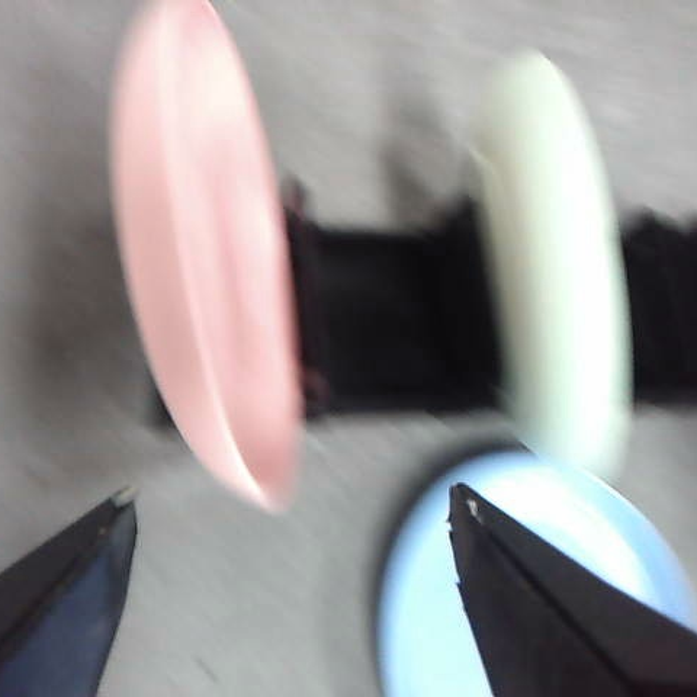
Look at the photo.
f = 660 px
Operator: If we only count the gripper's forward direction, how far is the blue plate near <436, 610> from the fingertips?
Robot: 7.4 inches
Operator: What's the planar correction from the current tool axis to the blue plate near <436, 610>?
Robot: 3.1 inches right, 7.6 inches down
